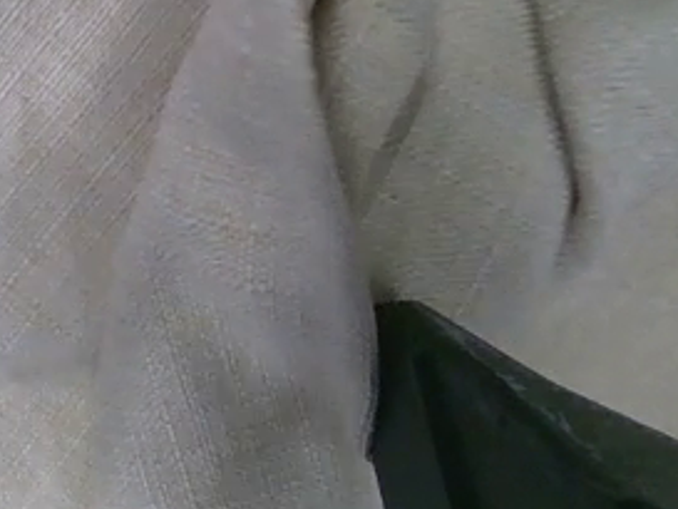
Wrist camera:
What's the spatial distance between the point at column 137, row 45 and the point at column 177, row 371?
(a) 4.0 inches
(b) 2.0 inches
(c) 8.1 inches
b
How far into the scene is the point at column 137, row 477, counting from the camera?
(a) 3.4 inches
(b) 6.1 inches
(c) 11.1 inches
b
What's the camera depth reading for the point at column 371, row 28?
(a) 3.6 inches
(b) 9.1 inches
(c) 5.7 inches
c
What distance is the point at column 383, row 48 from the camera at?
(a) 5.8 inches
(b) 11.3 inches
a
